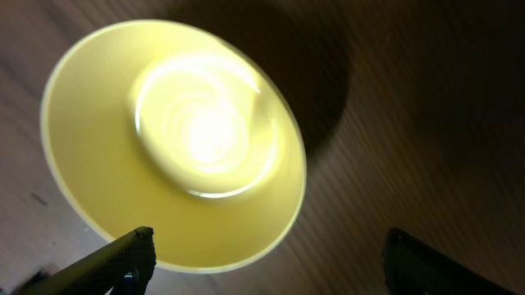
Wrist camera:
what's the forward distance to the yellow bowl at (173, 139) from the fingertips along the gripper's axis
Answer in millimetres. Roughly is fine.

72

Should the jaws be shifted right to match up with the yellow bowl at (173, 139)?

No

